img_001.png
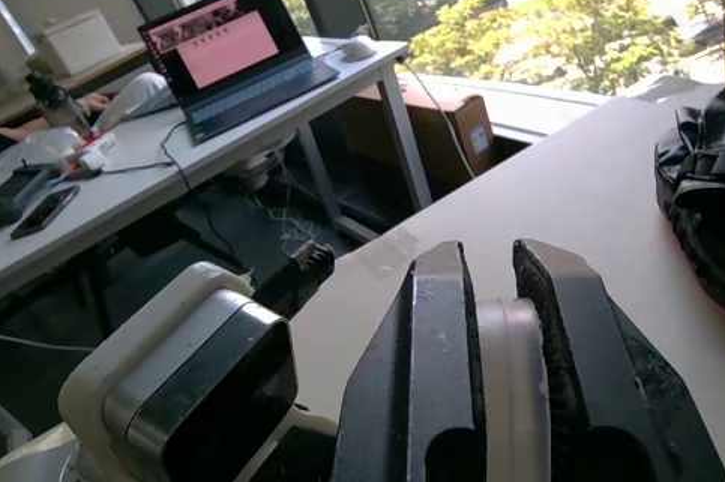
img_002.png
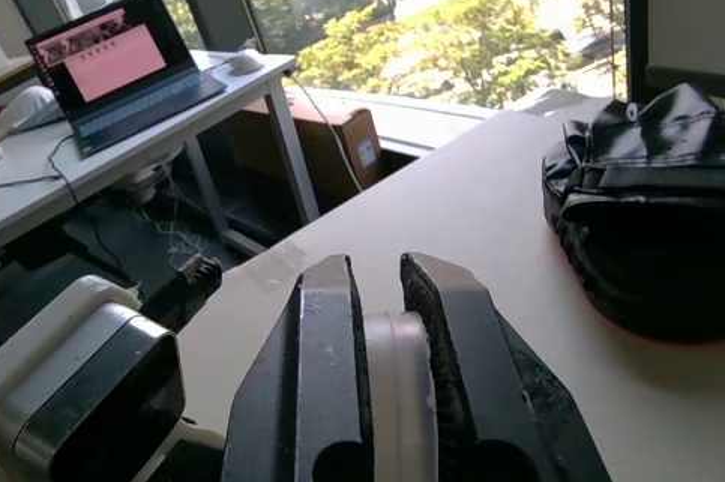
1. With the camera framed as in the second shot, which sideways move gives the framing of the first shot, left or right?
left
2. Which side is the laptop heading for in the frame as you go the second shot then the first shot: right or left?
right
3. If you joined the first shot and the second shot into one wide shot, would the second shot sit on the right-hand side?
yes
